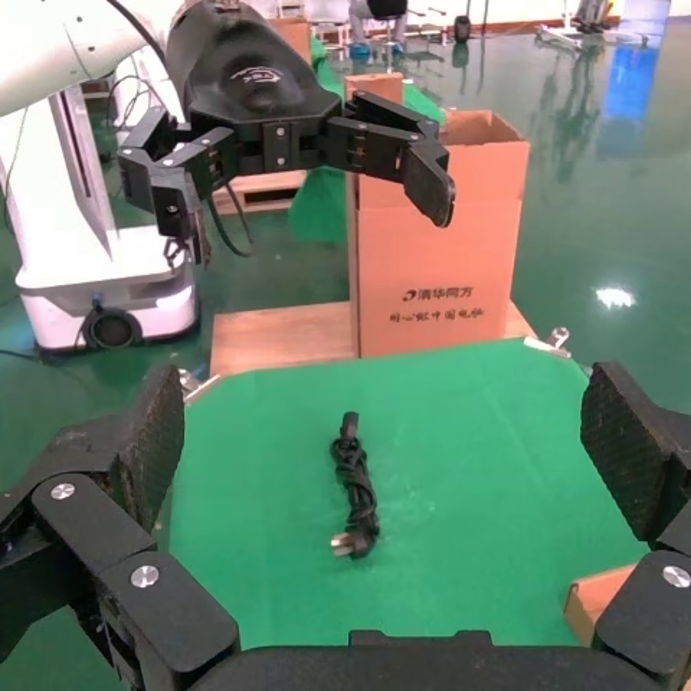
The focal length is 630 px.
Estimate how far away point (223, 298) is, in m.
2.440
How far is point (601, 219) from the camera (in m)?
2.705
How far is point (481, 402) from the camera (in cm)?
87.1
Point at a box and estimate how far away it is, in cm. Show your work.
Location: (429, 272)
Edge pixels: (352, 237), (517, 228)
Size in the image = √((517 − 352)² + (237 − 228)²) = 165 px
Real size ≈ 40.2 cm
Depth = focal length × real size / size in the image = 630 × 40.2 / 165 = 153.5 cm
